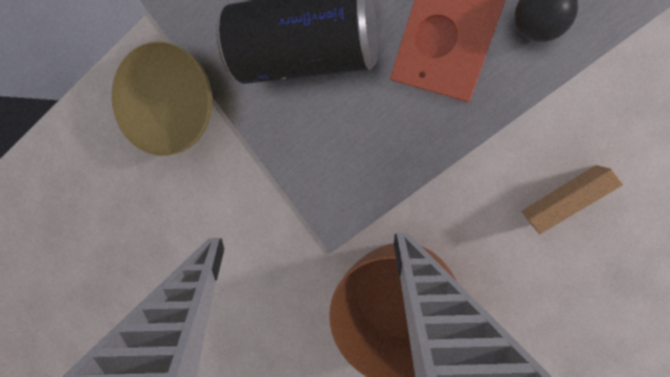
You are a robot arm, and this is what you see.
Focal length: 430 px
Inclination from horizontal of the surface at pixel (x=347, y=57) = 51°
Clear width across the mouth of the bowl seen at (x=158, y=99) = 4 inches
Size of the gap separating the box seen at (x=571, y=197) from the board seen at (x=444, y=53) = 4 inches
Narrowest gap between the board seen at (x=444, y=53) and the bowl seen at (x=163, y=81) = 6 inches
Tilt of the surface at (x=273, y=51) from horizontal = 29°
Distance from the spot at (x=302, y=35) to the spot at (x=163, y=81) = 7 inches
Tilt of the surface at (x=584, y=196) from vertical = 90°
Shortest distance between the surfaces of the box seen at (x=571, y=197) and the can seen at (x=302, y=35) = 7 inches
